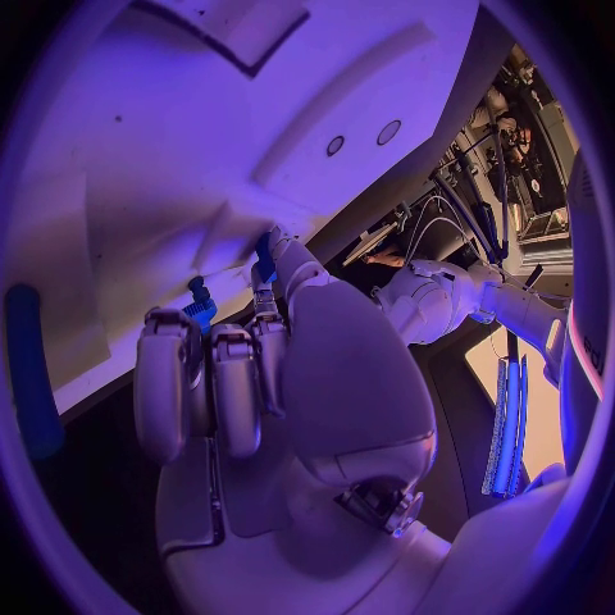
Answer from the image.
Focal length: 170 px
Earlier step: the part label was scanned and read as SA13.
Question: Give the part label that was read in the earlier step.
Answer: SA13

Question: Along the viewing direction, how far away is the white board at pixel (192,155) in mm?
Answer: ~46 mm

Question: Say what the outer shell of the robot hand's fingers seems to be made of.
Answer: Smooth, hard plastic or metal

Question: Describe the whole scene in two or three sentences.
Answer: A robot hand with jointed fingers fills the middle of a round fisheye view, in front of a pale panel lit purple. Small blue parts are near the fingertips, and a dark blue rounded bar is at the left edge. On the right are another white robot arm, some cables, a bundle of blue strips and a cluttered area in warmer light.

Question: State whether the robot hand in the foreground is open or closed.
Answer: The hand is partly closed, with its fingers curled.

